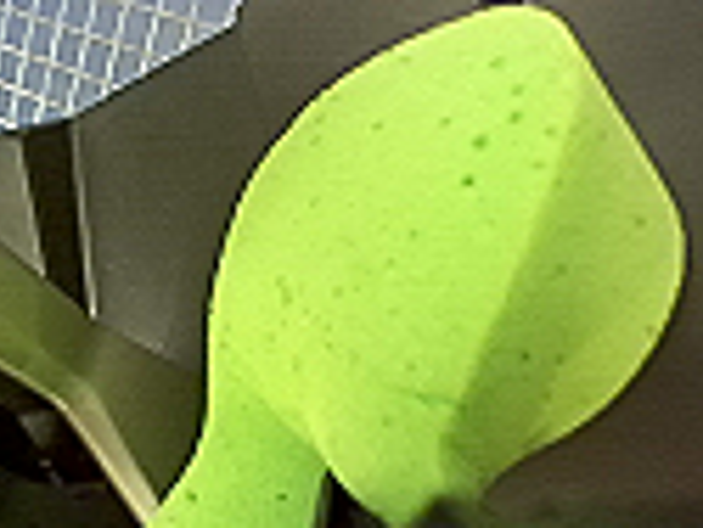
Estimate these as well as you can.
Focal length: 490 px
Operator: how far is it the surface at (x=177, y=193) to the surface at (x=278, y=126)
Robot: About 10.9 cm apart.
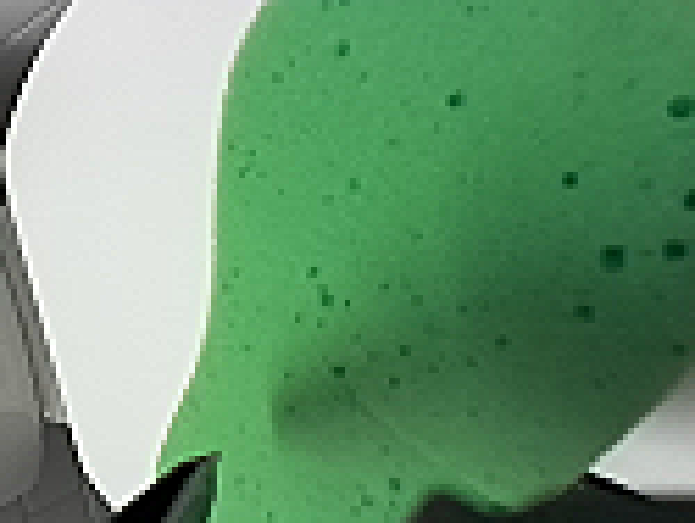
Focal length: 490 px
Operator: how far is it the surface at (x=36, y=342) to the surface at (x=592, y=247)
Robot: About 47.5 cm apart.
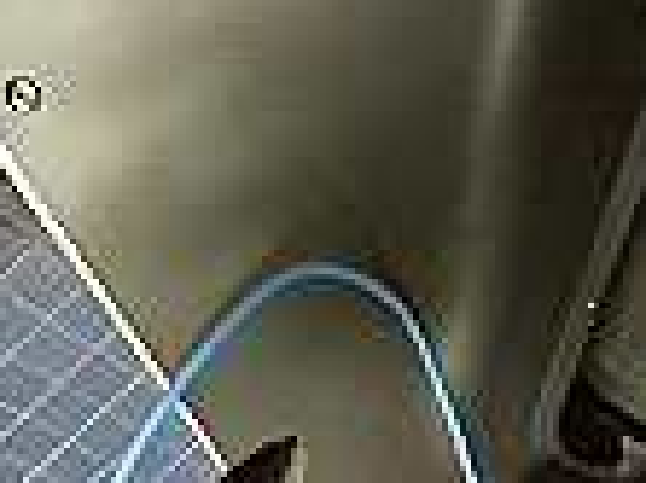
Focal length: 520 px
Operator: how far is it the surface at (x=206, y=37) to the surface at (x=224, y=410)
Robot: About 12.5 cm apart.
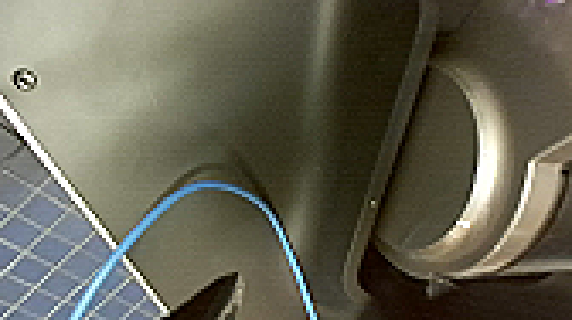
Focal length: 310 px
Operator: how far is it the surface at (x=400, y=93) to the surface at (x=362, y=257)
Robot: About 10.2 cm apart.
